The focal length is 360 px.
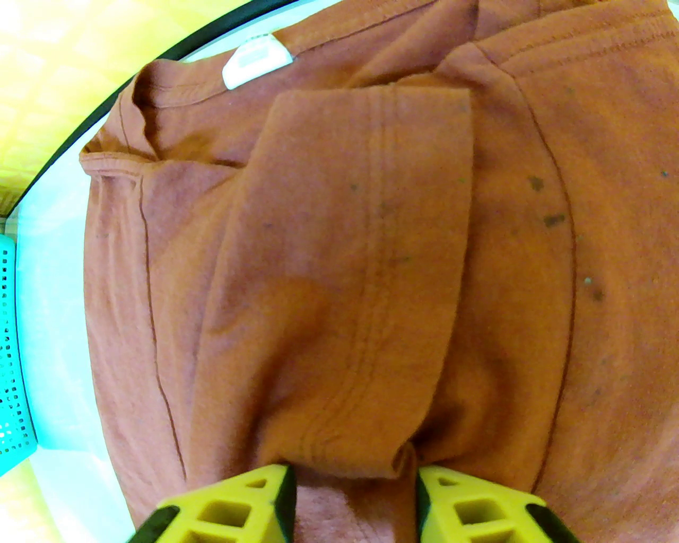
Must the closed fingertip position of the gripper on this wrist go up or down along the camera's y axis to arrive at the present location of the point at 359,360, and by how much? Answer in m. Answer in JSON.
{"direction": "up", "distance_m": 0.032}

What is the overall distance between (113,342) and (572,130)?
20.7 centimetres

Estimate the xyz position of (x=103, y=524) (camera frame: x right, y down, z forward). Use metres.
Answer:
(-0.204, 0.199, 0.192)

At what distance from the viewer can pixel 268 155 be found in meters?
0.089

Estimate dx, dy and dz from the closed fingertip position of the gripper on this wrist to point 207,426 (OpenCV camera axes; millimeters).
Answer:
(-41, -10, 2)

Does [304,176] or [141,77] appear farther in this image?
[141,77]

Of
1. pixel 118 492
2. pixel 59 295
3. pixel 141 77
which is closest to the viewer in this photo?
pixel 141 77

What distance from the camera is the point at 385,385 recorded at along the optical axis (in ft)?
0.269

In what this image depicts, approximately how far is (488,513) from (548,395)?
0.110ft

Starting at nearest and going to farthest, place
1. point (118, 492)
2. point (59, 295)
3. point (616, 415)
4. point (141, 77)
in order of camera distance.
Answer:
point (616, 415), point (141, 77), point (118, 492), point (59, 295)

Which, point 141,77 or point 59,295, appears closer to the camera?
point 141,77

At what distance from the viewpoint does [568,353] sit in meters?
0.077

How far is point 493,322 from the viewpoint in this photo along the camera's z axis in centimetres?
8.3

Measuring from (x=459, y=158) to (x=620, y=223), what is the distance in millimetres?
49

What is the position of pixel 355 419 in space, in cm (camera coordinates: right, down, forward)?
(0.3, 3.1, 8.1)

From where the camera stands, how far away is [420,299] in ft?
0.271

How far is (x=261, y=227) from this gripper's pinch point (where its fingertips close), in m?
0.069

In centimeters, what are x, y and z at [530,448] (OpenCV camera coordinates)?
(4.9, 4.2, 7.6)

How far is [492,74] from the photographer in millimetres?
83

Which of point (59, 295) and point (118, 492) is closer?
point (118, 492)

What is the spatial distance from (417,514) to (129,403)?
0.144 m

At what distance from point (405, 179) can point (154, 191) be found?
0.336ft

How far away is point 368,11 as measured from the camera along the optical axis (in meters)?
0.099

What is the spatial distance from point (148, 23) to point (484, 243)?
0.634ft

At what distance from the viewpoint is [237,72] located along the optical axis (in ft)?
0.390

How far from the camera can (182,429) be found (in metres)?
0.129

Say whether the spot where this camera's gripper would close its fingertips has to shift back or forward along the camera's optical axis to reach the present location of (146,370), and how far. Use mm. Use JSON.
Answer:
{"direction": "forward", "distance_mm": 49}
